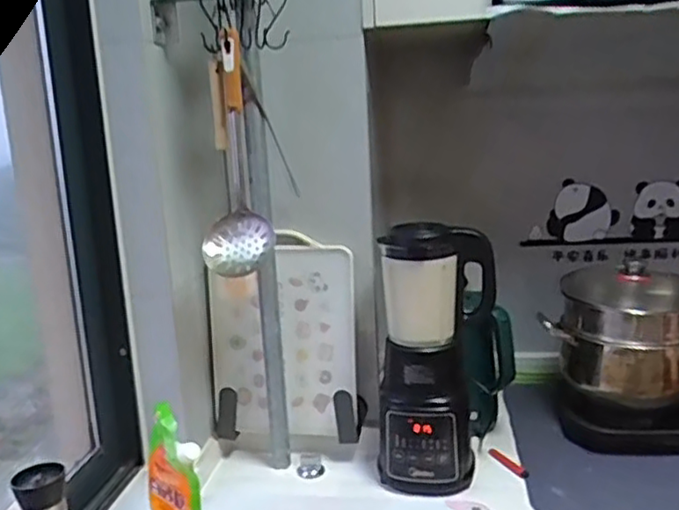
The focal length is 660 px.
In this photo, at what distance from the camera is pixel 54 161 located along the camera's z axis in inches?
40.02

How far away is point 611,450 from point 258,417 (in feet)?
2.150

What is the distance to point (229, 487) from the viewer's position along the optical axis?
1170 mm

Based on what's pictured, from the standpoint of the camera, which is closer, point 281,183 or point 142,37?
point 142,37

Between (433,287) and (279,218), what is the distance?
1.003 ft

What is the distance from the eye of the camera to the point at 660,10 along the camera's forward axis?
0.959m

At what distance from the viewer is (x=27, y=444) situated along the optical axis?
131.2 cm

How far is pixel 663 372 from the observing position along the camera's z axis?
1117 millimetres

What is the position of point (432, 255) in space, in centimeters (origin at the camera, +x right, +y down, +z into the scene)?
(14.6, 0.1, 104.0)

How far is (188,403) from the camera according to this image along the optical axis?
118.3 centimetres

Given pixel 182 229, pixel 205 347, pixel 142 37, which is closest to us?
pixel 142 37

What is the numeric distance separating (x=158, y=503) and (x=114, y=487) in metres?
0.219

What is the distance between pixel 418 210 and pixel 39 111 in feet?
3.446

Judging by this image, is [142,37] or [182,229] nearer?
[142,37]

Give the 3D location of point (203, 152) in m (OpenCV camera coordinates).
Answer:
(-0.242, -0.182, 1.178)

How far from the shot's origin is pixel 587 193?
146.4 centimetres

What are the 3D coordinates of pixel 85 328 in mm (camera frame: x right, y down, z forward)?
(-417, 121, 1086)

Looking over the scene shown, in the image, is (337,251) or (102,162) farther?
(337,251)

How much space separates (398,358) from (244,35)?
0.564 metres

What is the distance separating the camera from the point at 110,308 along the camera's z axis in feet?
3.614

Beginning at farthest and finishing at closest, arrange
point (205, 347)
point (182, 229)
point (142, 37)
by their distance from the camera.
point (205, 347), point (182, 229), point (142, 37)

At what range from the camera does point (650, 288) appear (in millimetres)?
1196

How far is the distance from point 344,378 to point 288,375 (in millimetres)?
103
